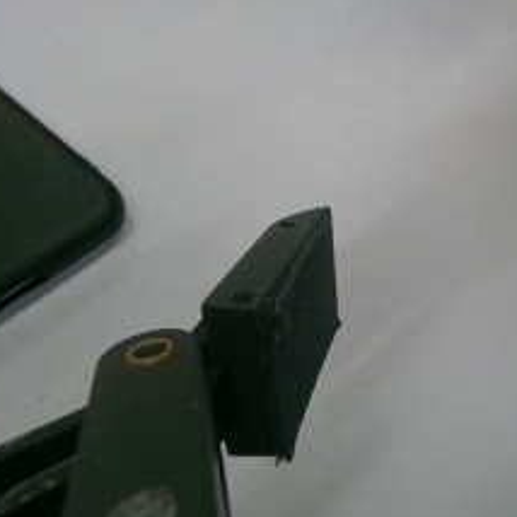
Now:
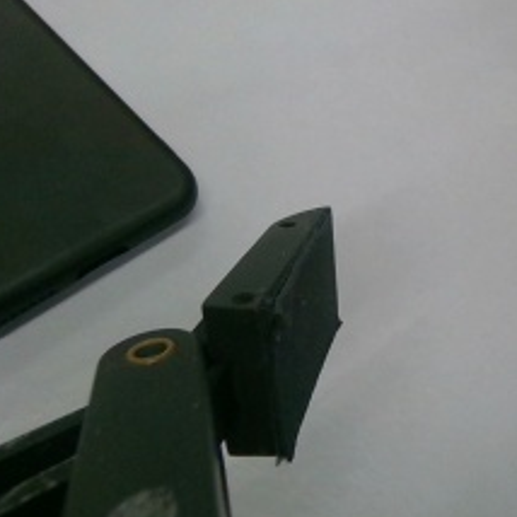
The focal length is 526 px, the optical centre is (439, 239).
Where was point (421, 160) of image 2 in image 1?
[375, 151]
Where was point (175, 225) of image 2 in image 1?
[100, 248]
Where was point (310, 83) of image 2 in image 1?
[249, 80]
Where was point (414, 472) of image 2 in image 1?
[382, 489]
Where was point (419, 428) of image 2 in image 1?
[385, 441]
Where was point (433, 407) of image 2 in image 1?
[400, 415]
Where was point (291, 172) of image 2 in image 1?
[231, 178]
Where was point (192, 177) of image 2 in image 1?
[117, 193]
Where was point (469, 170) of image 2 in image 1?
[429, 157]
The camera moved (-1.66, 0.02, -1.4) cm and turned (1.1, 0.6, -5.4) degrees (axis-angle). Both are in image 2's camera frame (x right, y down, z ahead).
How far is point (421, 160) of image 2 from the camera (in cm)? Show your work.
Same point in image 1: (375, 151)
Lens distortion: small
Without the rotation = (375, 151) rotated by (-1.1, -0.6, 5.4) degrees = (378, 155)
Disparity in x = 378 − 421 = -43 px
Pixels from centre = 378 − 439 = -61 px
Depth = (focal length × move right − pixels from centre × move ahead) / disparity = (526 × (-1.66) − (-61) × (-1.4)) / (-43) = (-873.16 − 85.4) / (-43) = -958.56 / (-43) = 22.3 cm
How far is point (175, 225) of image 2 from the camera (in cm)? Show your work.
Same point in image 1: (100, 248)
Lens distortion: small
Without the rotation = (100, 248) rotated by (-1.1, -0.6, 5.4) degrees = (92, 226)
Disparity in x = 92 − 175 = -83 px
Pixels from centre = 92 − 439 = -347 px
Depth = (focal length × move right − pixels from centre × move ahead) / disparity = (526 × (-1.66) − (-347) × (-1.4)) / (-83) = (-873.16 − 485.8) / (-83) = -1358.96 / (-83) = 16.4 cm
